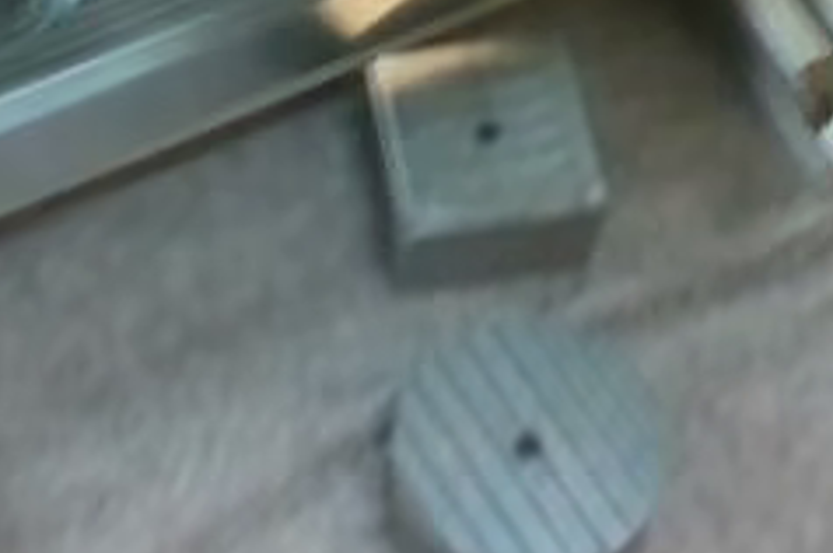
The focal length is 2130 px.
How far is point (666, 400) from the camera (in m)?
0.417
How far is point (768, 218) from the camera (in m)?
0.438
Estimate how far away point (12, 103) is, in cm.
38.0
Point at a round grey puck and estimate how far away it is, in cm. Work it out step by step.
Location: (523, 442)
Edge pixels: (390, 467), (659, 467)
Size in the image = 659 − 390 = 269 px
Real size ≈ 4.8 cm
Distance = focal length × real size ÷ size in the image = 2130 × 4.8 ÷ 269 = 38.0 cm
